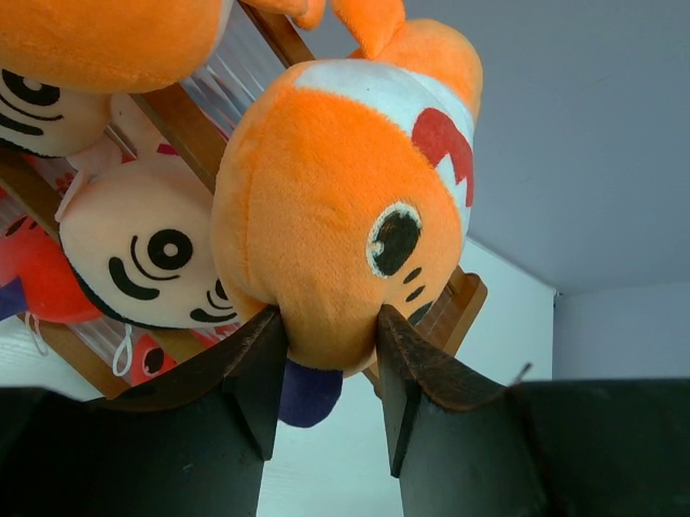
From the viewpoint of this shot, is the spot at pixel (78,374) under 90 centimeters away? Yep
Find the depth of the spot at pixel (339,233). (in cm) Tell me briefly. Roughly 12 centimeters.
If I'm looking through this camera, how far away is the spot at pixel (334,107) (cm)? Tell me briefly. 12 centimeters.
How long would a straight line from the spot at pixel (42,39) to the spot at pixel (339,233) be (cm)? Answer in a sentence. They're about 9 centimeters apart.
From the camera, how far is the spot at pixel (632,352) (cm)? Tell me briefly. Maybe 81 centimeters.
